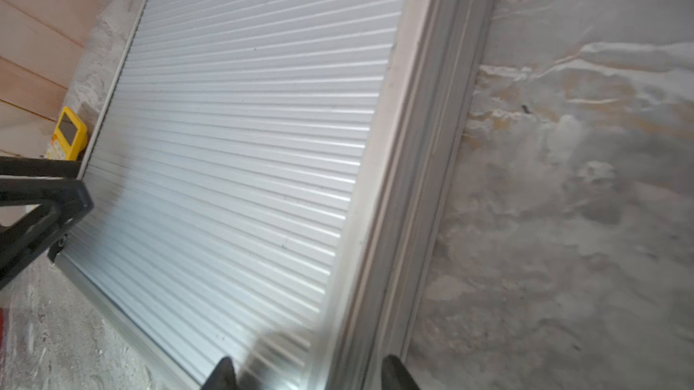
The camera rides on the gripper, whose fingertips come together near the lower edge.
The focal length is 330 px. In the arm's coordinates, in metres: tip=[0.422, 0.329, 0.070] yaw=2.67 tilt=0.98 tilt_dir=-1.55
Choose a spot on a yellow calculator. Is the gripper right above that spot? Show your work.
Yellow calculator: at (68, 141)
Going straight down, the gripper lands at: (313, 376)
Gap right in the picture ~ -0.364 m
Gap up in the picture ~ 0.193 m
Picture right, in the arm's axes = (cos(yaw), sin(yaw)) = (cos(2.67), sin(2.67)) = (-0.891, 0.454)
Picture up, in the arm's axes = (-sin(yaw), cos(yaw)) = (-0.454, -0.891)
Move = gap right * picture right + gap up * picture up = -0.364 * (-0.891, 0.454) + 0.193 * (-0.454, -0.891) = (0.237, -0.337) m
Target = tip + move = (0.422, 0.329) + (0.237, -0.337) = (0.659, -0.008) m
Length of the move = sqrt(0.237**2 + (-0.337)**2) = 0.412 m
Lined up (within 0.02 m)? 0.412 >= 0.02, so no
